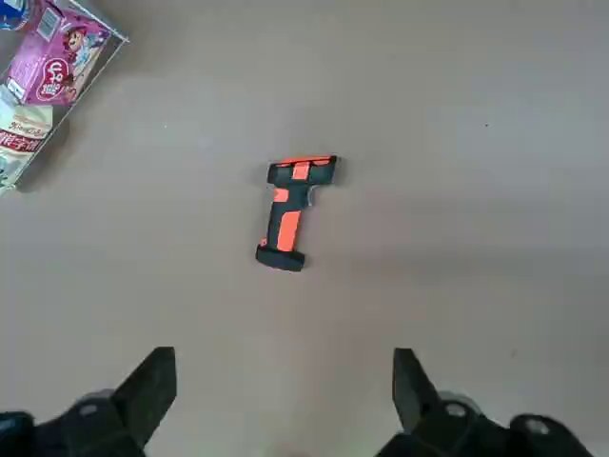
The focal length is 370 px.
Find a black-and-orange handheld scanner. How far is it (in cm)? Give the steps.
Pixel: (292, 176)
Opposite edges: (279, 269), (304, 157)
Size in the image = √((304 - 279)² + (269 - 157)²) = 115 px
Physical size ≈ 18.3 cm
Depth = focal length · physical size / size in the image = 370 · 18.3 / 115 = 58.9 cm
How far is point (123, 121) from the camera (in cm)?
59.6
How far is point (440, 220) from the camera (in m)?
0.601
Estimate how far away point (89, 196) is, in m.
0.620
